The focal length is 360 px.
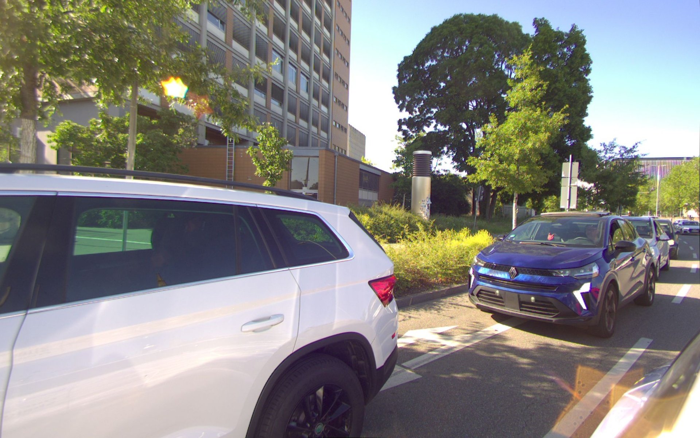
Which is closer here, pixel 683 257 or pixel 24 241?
pixel 24 241

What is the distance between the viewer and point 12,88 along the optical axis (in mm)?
3900

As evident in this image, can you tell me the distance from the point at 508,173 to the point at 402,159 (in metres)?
11.5

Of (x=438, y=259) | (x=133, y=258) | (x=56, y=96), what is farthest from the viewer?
(x=438, y=259)

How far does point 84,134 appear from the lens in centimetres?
1996

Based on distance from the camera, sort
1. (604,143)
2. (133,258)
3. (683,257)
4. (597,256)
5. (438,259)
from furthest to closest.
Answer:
1. (604,143)
2. (683,257)
3. (438,259)
4. (597,256)
5. (133,258)

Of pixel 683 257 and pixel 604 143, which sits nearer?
pixel 683 257

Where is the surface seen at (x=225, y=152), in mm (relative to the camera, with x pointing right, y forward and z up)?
(-8084, 24484, 4067)

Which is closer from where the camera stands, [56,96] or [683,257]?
[56,96]

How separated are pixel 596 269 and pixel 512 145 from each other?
265 inches

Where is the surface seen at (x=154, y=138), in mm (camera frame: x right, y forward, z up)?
(-10539, 19939, 4066)

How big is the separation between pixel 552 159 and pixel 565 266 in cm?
2737

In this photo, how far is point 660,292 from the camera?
732 cm

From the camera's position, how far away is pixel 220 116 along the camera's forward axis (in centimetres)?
456

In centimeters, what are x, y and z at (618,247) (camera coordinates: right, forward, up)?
(382, 506, -44)

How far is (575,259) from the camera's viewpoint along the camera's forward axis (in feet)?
14.6

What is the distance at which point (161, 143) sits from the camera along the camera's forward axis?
21316mm

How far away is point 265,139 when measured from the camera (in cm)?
1709

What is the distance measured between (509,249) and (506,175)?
21.5ft

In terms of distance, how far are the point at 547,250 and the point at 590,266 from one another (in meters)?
0.50

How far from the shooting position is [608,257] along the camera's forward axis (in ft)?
15.3

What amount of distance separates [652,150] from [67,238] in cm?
3501

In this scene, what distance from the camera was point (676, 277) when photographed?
9.43 m
